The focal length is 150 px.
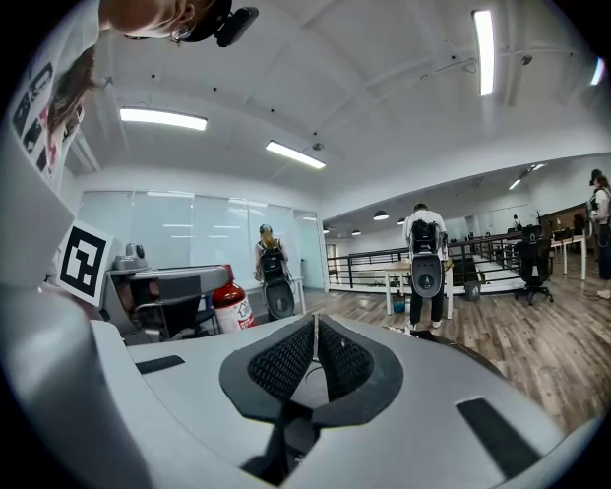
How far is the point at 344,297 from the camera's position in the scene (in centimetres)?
335.0

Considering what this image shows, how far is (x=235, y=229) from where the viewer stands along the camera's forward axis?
2.786m

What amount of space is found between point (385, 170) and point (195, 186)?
3931mm

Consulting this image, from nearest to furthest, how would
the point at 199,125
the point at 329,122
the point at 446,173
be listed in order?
the point at 199,125 < the point at 446,173 < the point at 329,122

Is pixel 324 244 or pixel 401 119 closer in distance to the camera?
pixel 401 119

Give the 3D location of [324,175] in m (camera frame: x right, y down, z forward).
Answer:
(0.547, -2.086, 4.236)

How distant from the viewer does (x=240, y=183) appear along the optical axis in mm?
2972

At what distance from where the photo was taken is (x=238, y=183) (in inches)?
115.91

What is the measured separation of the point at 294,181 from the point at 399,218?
14.239 feet

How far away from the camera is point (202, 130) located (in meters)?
2.131

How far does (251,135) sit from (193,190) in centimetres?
155.3

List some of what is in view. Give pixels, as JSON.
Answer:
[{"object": "red-capped bottle", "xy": [233, 304]}]

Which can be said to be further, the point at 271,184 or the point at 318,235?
the point at 318,235

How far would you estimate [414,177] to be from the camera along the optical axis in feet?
7.892

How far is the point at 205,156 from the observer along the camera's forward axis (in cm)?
253.0

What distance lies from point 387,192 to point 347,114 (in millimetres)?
1804

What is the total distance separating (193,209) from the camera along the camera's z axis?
2328mm

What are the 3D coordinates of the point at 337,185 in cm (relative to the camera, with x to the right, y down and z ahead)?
(88.1, -163.1, 387.6)
